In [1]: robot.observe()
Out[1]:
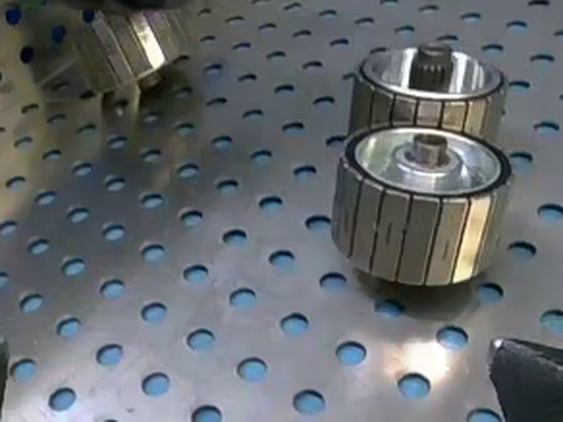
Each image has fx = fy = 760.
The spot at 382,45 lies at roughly 25.6 cm from the camera.
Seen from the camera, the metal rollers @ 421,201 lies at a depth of 15.5 cm.
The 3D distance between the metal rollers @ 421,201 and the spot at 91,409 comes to 8.1 cm.
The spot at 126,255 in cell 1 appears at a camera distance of 19.4 cm.
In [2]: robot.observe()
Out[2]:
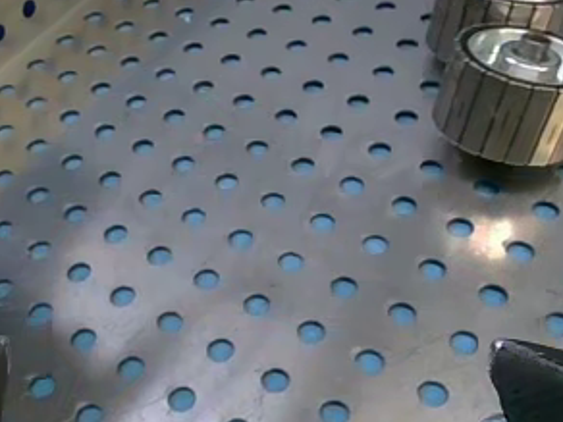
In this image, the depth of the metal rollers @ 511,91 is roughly 18.7 cm.
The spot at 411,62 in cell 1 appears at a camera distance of 20.5 cm.
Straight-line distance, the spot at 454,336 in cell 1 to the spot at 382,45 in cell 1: 12.0 cm.
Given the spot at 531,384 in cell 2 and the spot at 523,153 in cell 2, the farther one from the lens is the spot at 523,153 in cell 2.
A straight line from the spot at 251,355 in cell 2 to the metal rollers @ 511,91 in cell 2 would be 8.5 cm long.
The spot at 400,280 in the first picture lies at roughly 16.5 cm from the camera.
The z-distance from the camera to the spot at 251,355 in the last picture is 17.1 cm.
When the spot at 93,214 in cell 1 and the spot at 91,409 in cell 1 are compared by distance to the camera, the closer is the spot at 91,409 in cell 1.
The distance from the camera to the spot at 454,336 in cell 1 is 16.5 cm.
